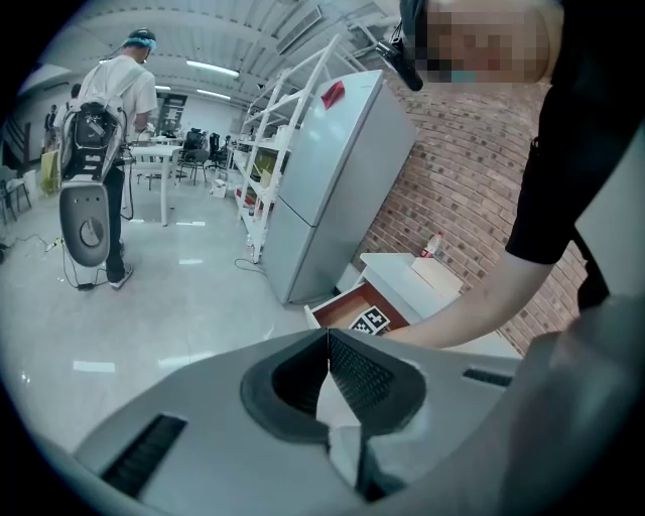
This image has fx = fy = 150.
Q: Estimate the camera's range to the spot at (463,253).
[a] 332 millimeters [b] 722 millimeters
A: b
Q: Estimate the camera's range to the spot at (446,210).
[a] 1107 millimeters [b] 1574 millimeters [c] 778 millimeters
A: c
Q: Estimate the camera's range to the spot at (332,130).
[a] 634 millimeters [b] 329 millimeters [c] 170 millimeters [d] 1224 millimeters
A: a
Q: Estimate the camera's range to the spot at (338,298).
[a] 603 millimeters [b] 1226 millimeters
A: a
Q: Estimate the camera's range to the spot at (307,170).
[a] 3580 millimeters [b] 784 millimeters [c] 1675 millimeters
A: b
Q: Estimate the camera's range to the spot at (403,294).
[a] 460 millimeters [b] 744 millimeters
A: a
